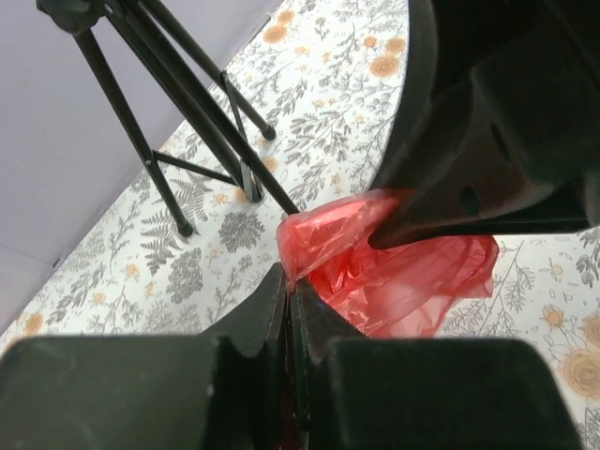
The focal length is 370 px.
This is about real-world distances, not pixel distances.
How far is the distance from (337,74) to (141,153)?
12.77 inches

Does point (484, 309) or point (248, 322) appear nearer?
point (248, 322)

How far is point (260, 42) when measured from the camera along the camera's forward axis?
0.607 meters

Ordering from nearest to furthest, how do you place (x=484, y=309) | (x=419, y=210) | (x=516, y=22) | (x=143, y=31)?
(x=516, y=22) < (x=419, y=210) < (x=143, y=31) < (x=484, y=309)

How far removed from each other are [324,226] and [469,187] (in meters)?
0.058

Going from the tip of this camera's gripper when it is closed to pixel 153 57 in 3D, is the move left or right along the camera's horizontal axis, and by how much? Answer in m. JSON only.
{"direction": "left", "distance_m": 0.096}

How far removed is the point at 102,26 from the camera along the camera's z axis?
0.443 meters

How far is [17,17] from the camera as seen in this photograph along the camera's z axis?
0.377 m

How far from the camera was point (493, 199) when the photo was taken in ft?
0.270

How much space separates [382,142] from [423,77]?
39.2cm

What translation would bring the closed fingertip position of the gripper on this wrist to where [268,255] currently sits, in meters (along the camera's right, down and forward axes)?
(-0.028, 0.015, 0.306)

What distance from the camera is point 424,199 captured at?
11.7cm

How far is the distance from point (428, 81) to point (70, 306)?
55.0 centimetres

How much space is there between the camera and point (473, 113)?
78 millimetres

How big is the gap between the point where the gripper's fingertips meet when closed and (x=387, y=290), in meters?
0.043

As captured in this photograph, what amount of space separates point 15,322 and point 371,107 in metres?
0.584

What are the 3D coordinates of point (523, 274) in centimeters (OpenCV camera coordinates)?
(23.7, 4.7, 37.3)

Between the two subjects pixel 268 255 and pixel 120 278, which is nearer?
pixel 268 255

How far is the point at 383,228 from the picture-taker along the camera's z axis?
5.70 inches

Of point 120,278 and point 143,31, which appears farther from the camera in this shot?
point 120,278

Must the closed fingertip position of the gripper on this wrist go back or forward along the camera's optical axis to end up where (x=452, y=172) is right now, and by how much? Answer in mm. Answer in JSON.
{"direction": "back", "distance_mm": 51}

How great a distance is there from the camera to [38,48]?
403 mm

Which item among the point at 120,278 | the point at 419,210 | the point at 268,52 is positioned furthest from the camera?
the point at 268,52

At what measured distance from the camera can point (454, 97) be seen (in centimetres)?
9.5

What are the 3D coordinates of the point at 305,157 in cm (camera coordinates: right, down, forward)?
(1.7, -9.5, 49.6)

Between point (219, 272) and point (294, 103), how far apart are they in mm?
266

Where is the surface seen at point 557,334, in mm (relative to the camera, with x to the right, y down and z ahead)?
(252, 101, 346)
